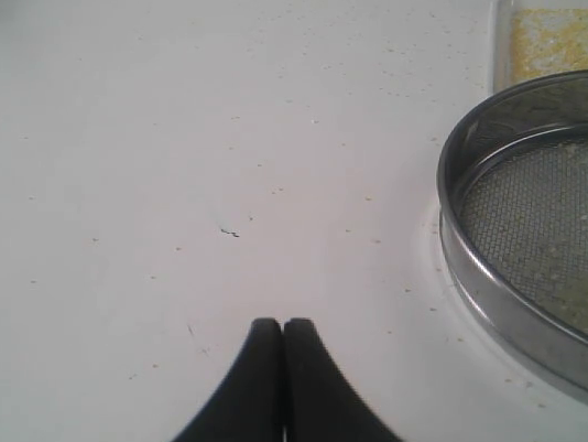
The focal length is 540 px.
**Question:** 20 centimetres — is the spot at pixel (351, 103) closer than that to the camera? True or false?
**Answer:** False

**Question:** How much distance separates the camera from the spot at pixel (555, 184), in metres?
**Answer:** It's about 0.324 metres away.

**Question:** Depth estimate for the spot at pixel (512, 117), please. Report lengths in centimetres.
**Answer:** Roughly 33.0 centimetres.

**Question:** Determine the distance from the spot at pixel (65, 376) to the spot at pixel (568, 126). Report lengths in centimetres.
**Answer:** About 32.3 centimetres apart.

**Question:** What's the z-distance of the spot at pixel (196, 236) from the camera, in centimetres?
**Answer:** Estimated at 32.7 centimetres.

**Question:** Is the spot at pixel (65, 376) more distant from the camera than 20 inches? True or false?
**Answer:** False

